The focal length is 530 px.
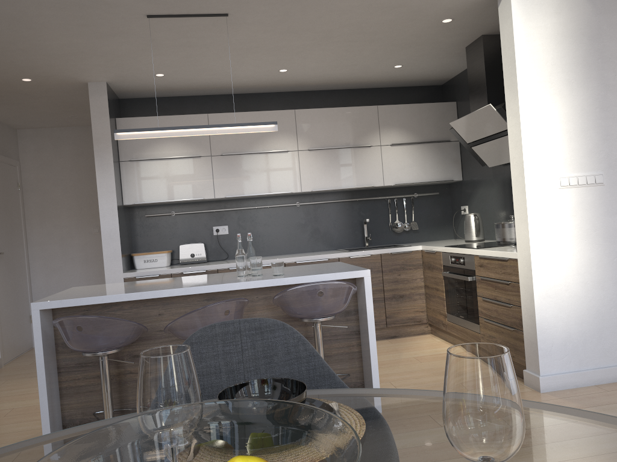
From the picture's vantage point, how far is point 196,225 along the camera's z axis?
5.28 metres

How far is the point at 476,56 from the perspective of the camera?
168 inches

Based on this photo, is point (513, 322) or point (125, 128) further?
point (125, 128)

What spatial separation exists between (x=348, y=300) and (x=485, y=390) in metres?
2.41

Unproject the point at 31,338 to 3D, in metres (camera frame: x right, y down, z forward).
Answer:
(-3.12, 1.21, 6.01)

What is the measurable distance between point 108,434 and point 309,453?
0.20 meters

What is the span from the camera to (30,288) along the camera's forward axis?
6.10 meters

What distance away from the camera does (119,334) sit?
8.84 feet

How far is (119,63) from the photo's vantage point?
413 cm

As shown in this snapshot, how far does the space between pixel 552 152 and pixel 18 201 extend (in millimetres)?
5467

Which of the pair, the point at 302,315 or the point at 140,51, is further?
the point at 140,51

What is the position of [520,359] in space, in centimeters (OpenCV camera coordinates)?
(137, 83, 346)

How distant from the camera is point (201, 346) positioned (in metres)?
1.43

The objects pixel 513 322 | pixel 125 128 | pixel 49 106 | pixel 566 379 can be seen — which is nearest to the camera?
pixel 566 379

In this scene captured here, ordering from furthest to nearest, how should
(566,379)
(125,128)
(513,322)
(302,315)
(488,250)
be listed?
(125,128), (488,250), (513,322), (566,379), (302,315)

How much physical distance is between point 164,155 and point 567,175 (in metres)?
3.37

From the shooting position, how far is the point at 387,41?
162 inches

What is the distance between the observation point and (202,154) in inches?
196

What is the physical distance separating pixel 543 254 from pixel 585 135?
2.58 ft

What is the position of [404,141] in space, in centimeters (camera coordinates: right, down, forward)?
(95, -89, 529)

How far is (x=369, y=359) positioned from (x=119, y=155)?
10.0 ft

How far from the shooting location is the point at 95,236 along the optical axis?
6270 millimetres

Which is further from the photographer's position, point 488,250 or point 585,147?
point 488,250
